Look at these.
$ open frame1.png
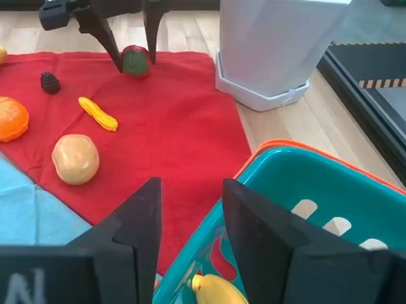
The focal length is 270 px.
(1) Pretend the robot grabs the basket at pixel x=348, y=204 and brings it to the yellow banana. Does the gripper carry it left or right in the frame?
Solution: Left
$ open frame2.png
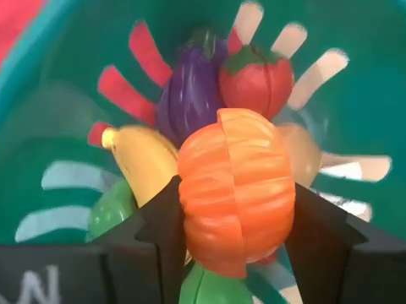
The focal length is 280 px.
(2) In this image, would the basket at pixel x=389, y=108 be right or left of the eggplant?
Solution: Right
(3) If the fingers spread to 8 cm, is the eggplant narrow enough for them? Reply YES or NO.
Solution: YES
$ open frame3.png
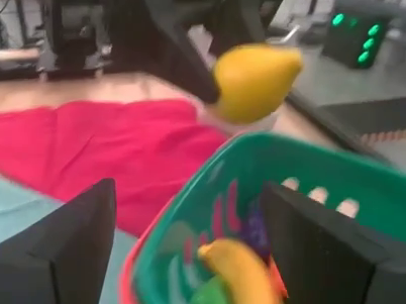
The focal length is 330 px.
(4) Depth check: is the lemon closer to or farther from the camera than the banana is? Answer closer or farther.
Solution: Closer
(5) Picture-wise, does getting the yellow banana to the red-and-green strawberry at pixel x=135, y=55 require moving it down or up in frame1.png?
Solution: Up
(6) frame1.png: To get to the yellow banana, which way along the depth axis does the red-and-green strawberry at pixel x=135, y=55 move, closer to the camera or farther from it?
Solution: Closer
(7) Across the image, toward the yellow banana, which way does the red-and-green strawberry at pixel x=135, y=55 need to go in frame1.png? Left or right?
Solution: Right
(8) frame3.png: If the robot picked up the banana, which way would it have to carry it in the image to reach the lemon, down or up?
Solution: Up
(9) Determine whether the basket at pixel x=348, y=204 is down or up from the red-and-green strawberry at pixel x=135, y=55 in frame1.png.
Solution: Down
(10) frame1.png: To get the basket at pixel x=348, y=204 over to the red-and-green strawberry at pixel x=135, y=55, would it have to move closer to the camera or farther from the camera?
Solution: Farther
